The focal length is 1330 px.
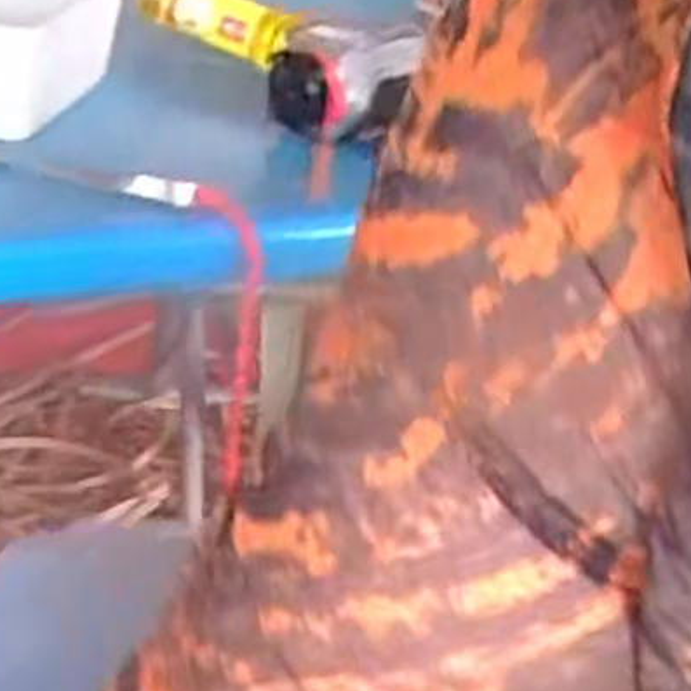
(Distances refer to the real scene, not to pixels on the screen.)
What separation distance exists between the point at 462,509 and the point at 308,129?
68.0cm

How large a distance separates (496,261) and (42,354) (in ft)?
4.625

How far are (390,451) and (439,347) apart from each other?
0.018 metres

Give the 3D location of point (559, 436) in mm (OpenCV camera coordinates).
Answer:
(30, 13, 192)

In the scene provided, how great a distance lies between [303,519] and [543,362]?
0.048 metres

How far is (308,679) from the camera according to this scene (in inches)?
8.19

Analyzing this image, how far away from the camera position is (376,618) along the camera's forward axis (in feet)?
0.671

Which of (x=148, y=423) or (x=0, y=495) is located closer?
(x=0, y=495)

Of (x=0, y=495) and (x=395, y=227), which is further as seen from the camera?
(x=0, y=495)

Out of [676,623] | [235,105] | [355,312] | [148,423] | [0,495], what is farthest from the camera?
[148,423]

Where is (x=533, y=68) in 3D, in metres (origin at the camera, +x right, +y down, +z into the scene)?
(0.026, -0.038, 0.194)

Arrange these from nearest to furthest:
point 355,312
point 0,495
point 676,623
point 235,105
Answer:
1. point 676,623
2. point 355,312
3. point 235,105
4. point 0,495

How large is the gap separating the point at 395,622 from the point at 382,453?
0.085 ft

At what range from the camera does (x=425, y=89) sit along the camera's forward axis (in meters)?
0.214

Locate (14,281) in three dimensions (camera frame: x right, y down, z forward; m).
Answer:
(-0.174, -0.034, 0.690)

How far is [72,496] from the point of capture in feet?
4.406

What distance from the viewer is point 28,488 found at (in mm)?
1337

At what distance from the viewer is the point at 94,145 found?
2.799ft

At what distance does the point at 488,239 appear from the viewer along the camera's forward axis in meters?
0.196

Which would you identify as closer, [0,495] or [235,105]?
[235,105]

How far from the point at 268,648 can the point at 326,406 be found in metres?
0.041

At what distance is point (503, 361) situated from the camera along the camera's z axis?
193mm

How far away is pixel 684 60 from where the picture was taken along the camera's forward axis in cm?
16.9
